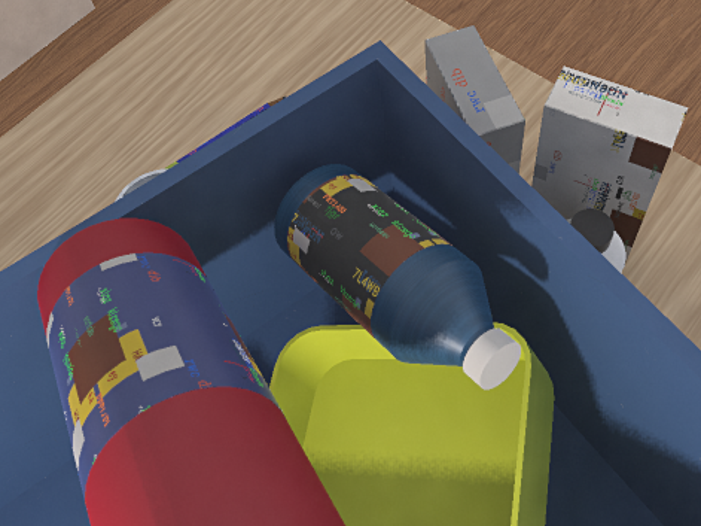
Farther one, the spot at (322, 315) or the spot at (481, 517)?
The spot at (322, 315).
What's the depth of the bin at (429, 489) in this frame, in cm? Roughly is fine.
49 centimetres.
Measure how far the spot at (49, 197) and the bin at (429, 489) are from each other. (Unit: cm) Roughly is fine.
45 centimetres.
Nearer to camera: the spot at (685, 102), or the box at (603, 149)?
The box at (603, 149).
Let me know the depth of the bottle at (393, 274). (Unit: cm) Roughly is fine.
43 centimetres.
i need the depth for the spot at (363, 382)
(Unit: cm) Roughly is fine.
55 centimetres.
